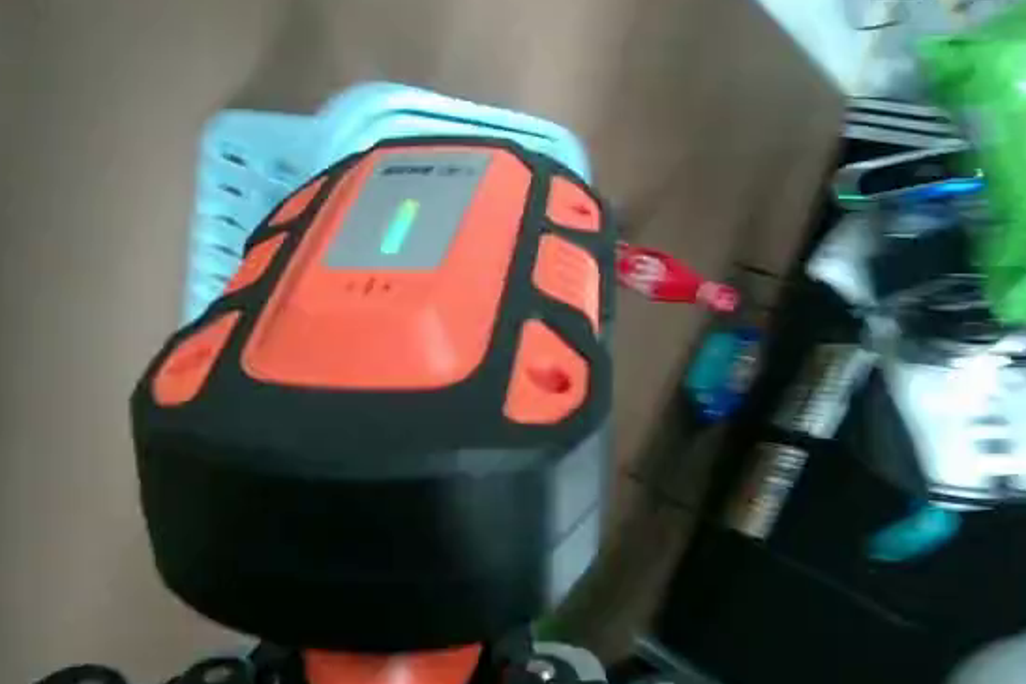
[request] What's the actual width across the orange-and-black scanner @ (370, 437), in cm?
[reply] ~5.9 cm
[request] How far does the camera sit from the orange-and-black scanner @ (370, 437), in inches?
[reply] ~3.1 in
